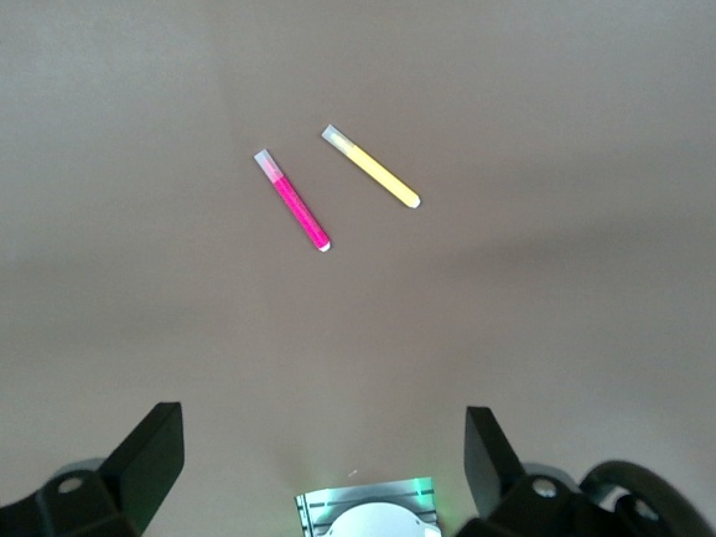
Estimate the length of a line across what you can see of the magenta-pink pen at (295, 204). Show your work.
Actual size ≈ 13.1 cm
Opposite edges: (260, 153), (327, 250)
Size in the image = sqrt((327 - 260)^2 + (250 - 153)^2) = 118 px
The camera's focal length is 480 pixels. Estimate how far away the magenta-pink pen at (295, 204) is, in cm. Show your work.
Distance from the camera = focal length * actual size / size in the image = 480 * 13.1 / 118 = 53.3 cm
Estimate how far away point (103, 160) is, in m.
0.522
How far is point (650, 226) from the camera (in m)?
0.559
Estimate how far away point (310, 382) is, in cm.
61.2
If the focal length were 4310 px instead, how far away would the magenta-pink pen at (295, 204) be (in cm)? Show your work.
Distance from the camera = focal length * actual size / size in the image = 4310 * 13.1 / 118 = 478.5 cm
